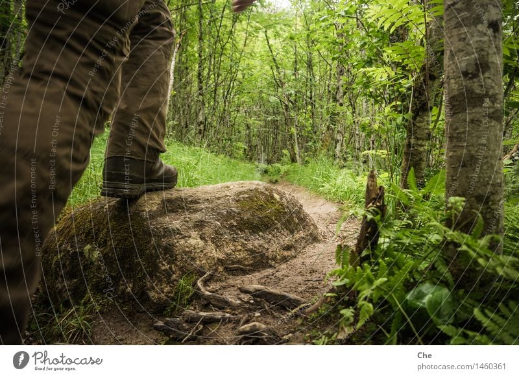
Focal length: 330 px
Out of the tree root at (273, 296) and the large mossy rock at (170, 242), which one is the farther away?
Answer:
large mossy rock
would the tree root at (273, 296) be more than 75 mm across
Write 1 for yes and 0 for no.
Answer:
0
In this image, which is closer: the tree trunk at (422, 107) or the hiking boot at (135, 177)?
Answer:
hiking boot
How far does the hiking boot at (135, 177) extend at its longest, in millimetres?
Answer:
296
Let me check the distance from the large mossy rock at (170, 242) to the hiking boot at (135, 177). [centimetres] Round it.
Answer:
30
